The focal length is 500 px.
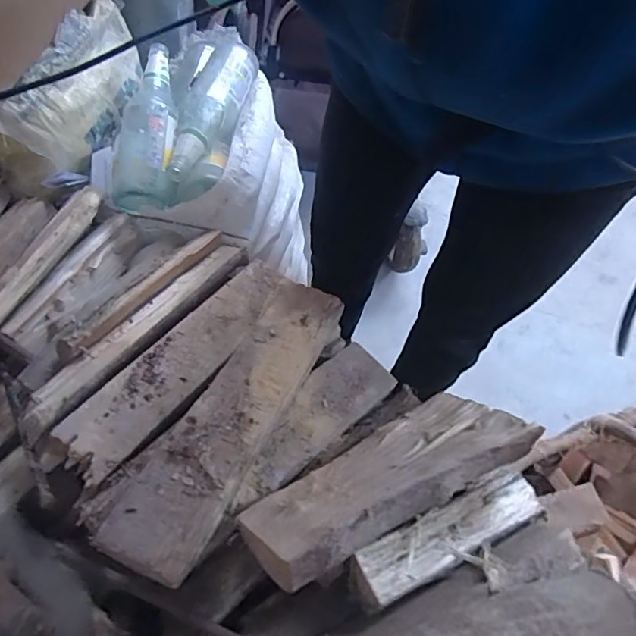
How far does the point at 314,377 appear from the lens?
20.05 inches

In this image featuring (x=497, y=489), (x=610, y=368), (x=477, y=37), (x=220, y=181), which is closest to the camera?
(x=477, y=37)

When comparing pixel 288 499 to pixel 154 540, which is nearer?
pixel 154 540

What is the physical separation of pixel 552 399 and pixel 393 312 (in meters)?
0.388

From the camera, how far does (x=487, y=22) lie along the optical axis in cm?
18.3

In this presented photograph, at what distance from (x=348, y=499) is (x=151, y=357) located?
0.213 m

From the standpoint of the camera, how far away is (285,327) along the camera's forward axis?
0.484m

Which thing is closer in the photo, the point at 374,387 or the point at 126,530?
the point at 126,530

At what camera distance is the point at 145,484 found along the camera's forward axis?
0.365 m

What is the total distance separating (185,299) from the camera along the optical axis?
52.4cm

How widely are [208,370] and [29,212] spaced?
288mm

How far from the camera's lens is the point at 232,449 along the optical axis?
0.399 metres

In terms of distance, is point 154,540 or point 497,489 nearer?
point 154,540

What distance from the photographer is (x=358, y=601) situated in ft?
1.307

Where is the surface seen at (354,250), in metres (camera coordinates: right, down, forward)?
(0.055, -0.111, 0.792)

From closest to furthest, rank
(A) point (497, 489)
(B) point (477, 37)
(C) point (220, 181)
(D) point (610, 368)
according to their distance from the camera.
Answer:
1. (B) point (477, 37)
2. (A) point (497, 489)
3. (C) point (220, 181)
4. (D) point (610, 368)

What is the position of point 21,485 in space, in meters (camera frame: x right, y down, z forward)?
(-0.265, 0.147, 0.440)

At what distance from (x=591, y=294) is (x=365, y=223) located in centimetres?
83.6

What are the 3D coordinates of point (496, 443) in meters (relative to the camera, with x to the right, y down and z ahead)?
(0.142, 0.098, 0.443)

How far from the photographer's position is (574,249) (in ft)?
2.011

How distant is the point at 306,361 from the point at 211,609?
20.4 centimetres

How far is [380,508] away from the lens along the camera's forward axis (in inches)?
15.00

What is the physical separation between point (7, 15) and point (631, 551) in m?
1.266
